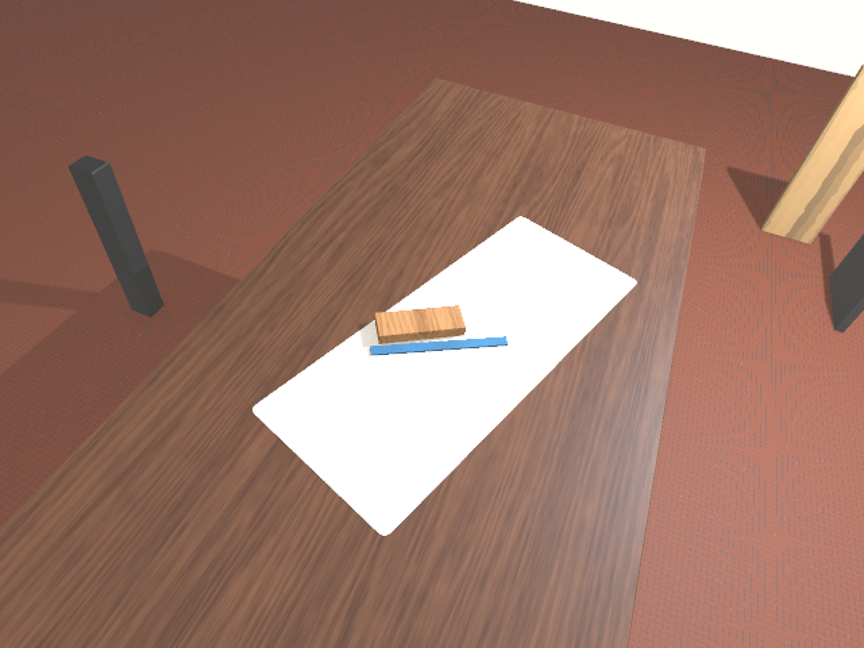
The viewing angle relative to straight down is 43 degrees.
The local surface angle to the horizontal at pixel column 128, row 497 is 0 degrees.
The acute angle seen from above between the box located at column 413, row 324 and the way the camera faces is 74 degrees.
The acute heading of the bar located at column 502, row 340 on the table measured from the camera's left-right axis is 9 degrees.
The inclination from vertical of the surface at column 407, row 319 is 90 degrees.
